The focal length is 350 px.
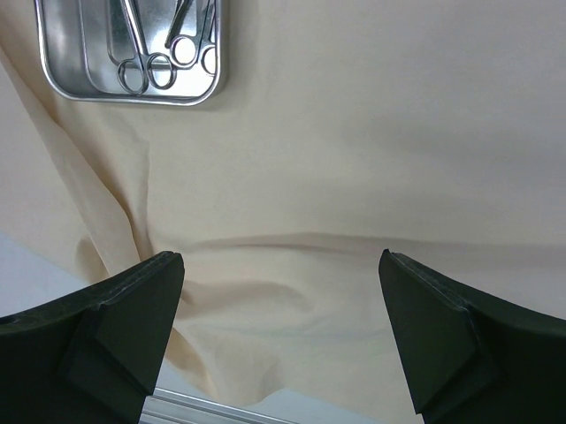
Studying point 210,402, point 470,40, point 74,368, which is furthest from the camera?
point 210,402

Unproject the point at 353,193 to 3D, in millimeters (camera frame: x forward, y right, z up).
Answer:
(318, 66, 16)

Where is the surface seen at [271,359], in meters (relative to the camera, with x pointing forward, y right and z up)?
(0.380, -0.010, -0.163)

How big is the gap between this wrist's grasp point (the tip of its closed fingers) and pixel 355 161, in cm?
18.7

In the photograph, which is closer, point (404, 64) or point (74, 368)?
point (74, 368)

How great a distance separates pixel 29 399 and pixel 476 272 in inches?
13.46

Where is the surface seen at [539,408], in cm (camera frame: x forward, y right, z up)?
(6.2, 4.6, -3.5)

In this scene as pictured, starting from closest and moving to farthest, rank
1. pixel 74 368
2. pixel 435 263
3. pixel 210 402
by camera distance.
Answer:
1. pixel 74 368
2. pixel 435 263
3. pixel 210 402

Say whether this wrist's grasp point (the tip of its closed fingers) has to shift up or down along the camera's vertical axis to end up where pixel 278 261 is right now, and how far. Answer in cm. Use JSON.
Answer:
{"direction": "down", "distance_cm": 3.2}

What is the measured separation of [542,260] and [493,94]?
0.153 m

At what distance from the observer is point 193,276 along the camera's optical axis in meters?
0.370

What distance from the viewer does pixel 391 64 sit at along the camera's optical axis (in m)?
0.285

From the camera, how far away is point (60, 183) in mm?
368

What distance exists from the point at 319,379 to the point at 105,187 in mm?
307

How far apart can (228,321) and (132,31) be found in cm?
29.1

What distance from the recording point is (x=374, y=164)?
309 mm

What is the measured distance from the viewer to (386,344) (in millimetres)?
353

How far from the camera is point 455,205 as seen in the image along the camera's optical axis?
306 millimetres

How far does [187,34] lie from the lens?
0.306m

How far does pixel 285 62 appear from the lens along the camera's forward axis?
29.9 centimetres

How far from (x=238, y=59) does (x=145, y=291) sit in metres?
0.251

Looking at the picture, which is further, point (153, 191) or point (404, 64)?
point (153, 191)

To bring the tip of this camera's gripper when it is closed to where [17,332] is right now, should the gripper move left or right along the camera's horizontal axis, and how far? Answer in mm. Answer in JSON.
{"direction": "left", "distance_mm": 44}

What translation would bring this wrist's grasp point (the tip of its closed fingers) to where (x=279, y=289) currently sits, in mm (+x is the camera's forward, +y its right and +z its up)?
(207, 1, -62)

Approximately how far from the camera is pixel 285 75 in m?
0.302

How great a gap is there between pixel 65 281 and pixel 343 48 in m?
0.391
